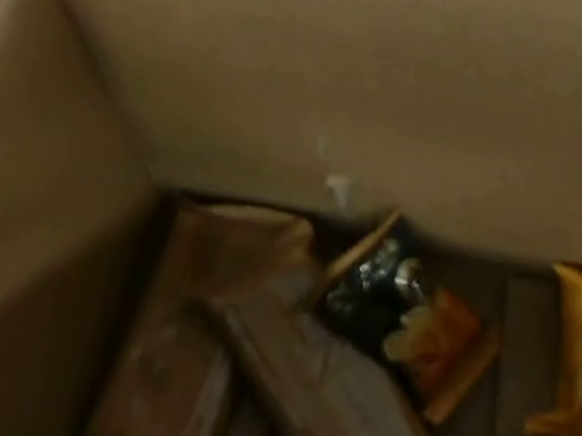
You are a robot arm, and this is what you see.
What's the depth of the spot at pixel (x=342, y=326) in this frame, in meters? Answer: approx. 0.383 m
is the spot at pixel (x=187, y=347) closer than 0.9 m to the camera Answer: yes
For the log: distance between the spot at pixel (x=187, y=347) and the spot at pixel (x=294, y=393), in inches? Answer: approx. 1.9 in
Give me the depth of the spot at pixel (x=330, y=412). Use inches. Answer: approx. 14.5 in
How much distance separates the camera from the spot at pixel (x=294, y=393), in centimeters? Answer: approx. 37.1 cm
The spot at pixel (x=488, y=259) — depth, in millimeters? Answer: approx. 404 mm
